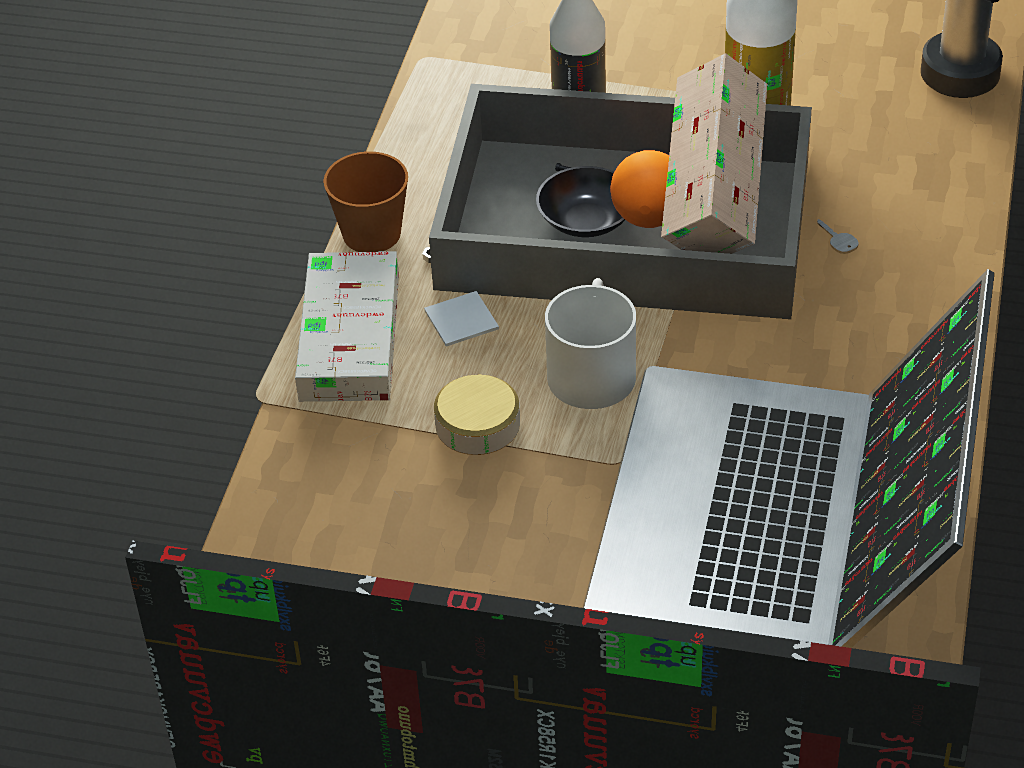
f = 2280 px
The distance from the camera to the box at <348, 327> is 2.3 metres.
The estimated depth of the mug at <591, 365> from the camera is 2.3 metres.
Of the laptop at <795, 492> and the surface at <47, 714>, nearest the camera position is the laptop at <795, 492>.
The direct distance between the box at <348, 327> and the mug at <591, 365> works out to 0.3 metres.
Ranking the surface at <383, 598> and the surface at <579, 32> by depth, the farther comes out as the surface at <579, 32>.
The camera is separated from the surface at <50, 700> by 2.8 metres.
